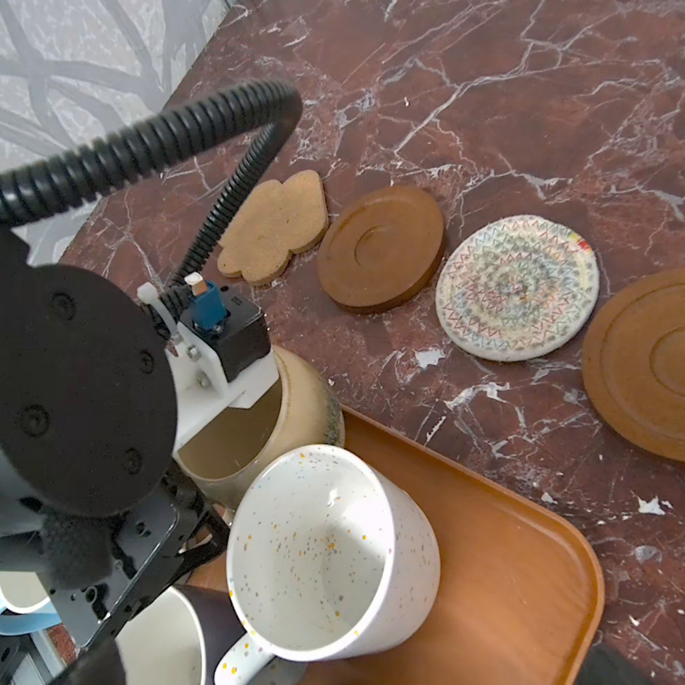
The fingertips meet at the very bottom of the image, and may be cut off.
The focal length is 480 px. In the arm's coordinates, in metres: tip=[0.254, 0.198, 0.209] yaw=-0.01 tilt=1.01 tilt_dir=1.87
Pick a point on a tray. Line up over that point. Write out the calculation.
Tray: at (491, 627)
Going straight down, the gripper lands at: (502, 654)
Offset right in the image ≈ -0.004 m
Offset up in the image ≈ 0.013 m
Image right, in the arm's axes = (cos(yaw), sin(yaw)) = (cos(-0.01), sin(-0.01)) = (1.000, -0.010)
Image up, in the arm's axes = (-sin(yaw), cos(yaw)) = (0.010, 1.000)
Move = offset right × image right + offset up × image up = -0.004 × (1.000, -0.010) + 0.013 × (0.010, 1.000) = (-0.004, 0.013) m
Target = tip + move = (0.254, 0.198) + (-0.004, 0.013) = (0.250, 0.211) m
Length of the move = √((-0.004)² + 0.013²) = 0.014 m
Lined up to begin with (within 0.02 m)? 0.014 < 0.02, so yes
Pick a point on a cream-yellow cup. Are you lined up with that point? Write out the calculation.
Cream-yellow cup: at (293, 405)
Going straight down, the gripper lands at: (502, 654)
Offset right in the image ≈ -0.076 m
Offset up in the image ≈ 0.112 m
Image right, in the arm's axes = (cos(yaw), sin(yaw)) = (cos(-0.01), sin(-0.01)) = (1.000, -0.010)
Image up, in the arm's axes = (-sin(yaw), cos(yaw)) = (0.010, 1.000)
Move = offset right × image right + offset up × image up = -0.076 × (1.000, -0.010) + 0.112 × (0.010, 1.000) = (-0.075, 0.113) m
Target = tip + move = (0.254, 0.198) + (-0.075, 0.113) = (0.179, 0.311) m
Length of the move = √((-0.075)² + 0.113²) = 0.136 m
Lined up (within 0.02 m)? 0.136 ≥ 0.02, so no
